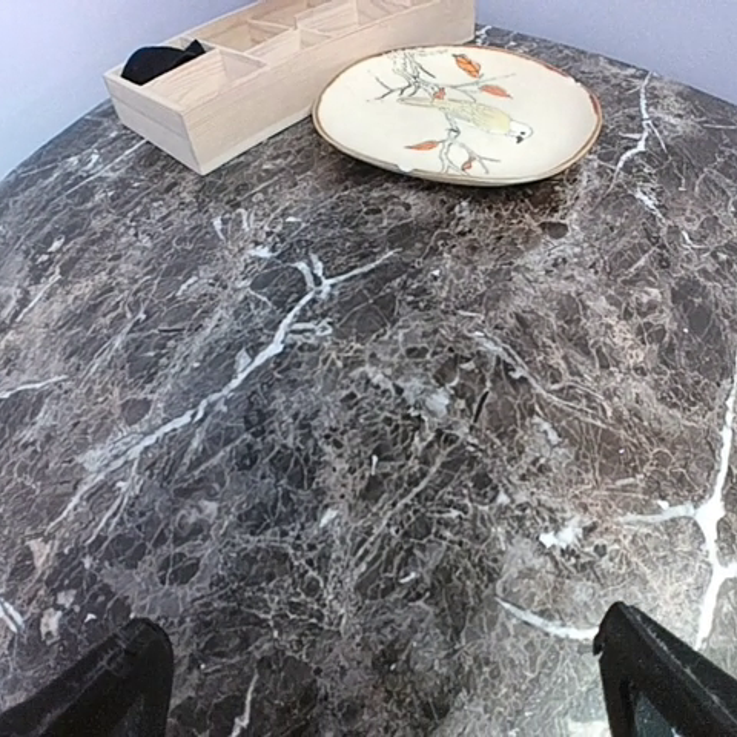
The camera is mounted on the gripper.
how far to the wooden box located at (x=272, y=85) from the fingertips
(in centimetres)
36.0 centimetres
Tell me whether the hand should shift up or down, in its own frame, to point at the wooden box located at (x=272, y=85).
up
